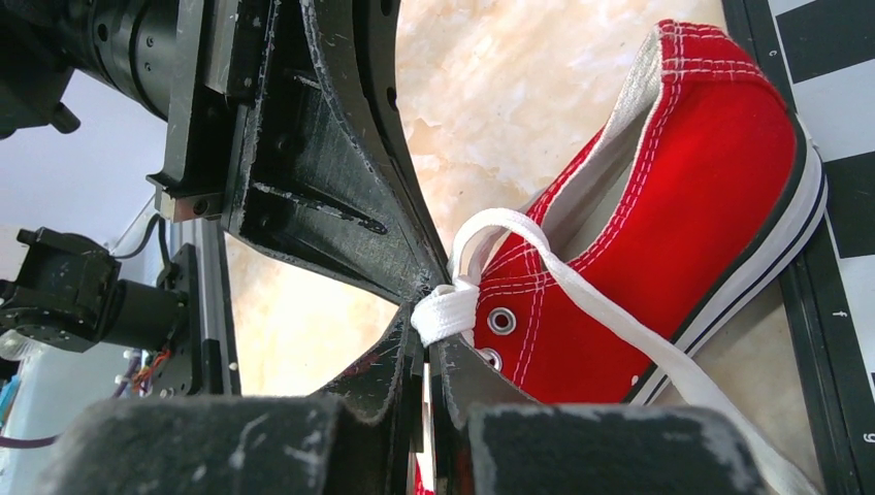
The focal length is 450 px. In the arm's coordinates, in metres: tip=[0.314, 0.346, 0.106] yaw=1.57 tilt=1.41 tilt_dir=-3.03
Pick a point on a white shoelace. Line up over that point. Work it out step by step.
White shoelace: at (445, 309)
Going straight down, the gripper lands at: (541, 367)
Gap right in the picture ≈ 0.017 m (measured in the arm's xy plane; from this camera angle, the point appears left of the landing spot)
Gap up in the picture ≈ -0.007 m (measured in the arm's xy plane; from this camera angle, the point appears above the landing spot)
Picture right, in the arm's axes = (cos(yaw), sin(yaw)) = (cos(1.57), sin(1.57)) = (0.001, 1.000)
Picture up, in the arm's axes = (-sin(yaw), cos(yaw)) = (-1.000, 0.001)
Move = gap right × picture right + gap up × picture up = 0.017 × (0.001, 1.000) + (-0.007) × (-1.000, 0.001) = (0.007, 0.017) m
Goal = tip + move = (0.314, 0.346) + (0.007, 0.017) = (0.321, 0.363) m
Length of the move = √(0.007² + 0.017²) = 0.018 m
Lined up already (within 0.02 m)? 0.018 < 0.02, so yes
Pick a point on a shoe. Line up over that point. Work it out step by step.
Shoe: at (670, 222)
Going straight down, the gripper lands at: (541, 367)
Gap right in the picture ≈ 0.076 m
Gap up in the picture ≈ 0.020 m
Picture right, in the arm's axes = (cos(yaw), sin(yaw)) = (cos(1.57), sin(1.57)) = (0.001, 1.000)
Picture up, in the arm's axes = (-sin(yaw), cos(yaw)) = (-1.000, 0.001)
Move = gap right × picture right + gap up × picture up = 0.076 × (0.001, 1.000) + 0.020 × (-1.000, 0.001) = (-0.020, 0.076) m
Goal = tip + move = (0.314, 0.346) + (-0.020, 0.076) = (0.294, 0.422) m
Length of the move = √((-0.020)² + 0.076²) = 0.079 m
Lined up already (within 0.02 m)? 0.079 ≥ 0.02, so no
